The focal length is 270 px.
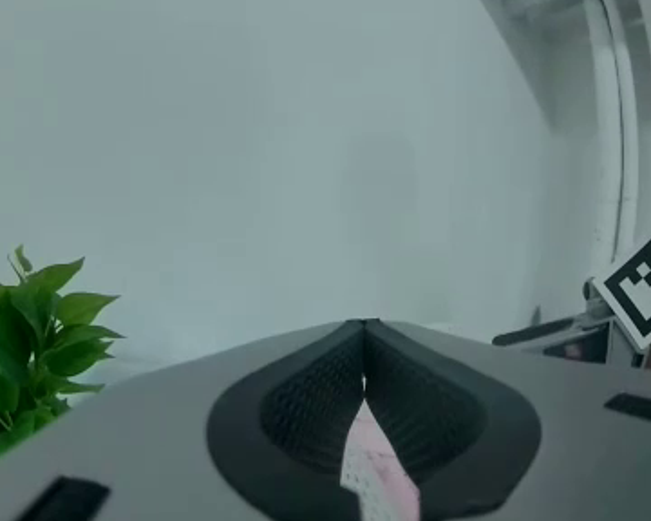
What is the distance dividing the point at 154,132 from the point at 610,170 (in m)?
1.147

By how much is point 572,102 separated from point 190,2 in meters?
1.395

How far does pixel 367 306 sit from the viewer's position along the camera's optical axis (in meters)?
0.688

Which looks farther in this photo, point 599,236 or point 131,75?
point 599,236

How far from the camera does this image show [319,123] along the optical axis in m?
0.535

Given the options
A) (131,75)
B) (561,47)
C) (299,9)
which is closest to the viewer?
(131,75)

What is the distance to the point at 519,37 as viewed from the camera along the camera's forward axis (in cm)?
66.7

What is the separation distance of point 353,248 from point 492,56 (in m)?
0.818

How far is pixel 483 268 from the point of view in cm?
81.1

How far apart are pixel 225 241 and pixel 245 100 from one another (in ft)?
0.941

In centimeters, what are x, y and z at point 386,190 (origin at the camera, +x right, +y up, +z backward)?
(14.5, 16.4, -62.6)

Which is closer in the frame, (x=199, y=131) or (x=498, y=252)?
(x=199, y=131)

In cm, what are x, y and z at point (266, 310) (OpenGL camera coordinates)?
(-12.6, -10.9, -60.3)

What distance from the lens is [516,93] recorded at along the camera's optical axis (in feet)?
2.339

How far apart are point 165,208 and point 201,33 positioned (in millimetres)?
362

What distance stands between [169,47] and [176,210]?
1.072 feet

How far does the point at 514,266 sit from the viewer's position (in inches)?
34.47

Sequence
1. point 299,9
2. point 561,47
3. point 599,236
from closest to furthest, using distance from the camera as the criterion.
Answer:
point 299,9 → point 599,236 → point 561,47

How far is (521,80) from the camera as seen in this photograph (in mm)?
712

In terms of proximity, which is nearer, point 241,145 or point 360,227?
point 241,145

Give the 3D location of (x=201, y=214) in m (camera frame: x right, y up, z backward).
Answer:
(-0.243, 0.081, -0.512)

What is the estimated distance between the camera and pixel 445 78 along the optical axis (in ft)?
1.988

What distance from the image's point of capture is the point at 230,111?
1.555 feet
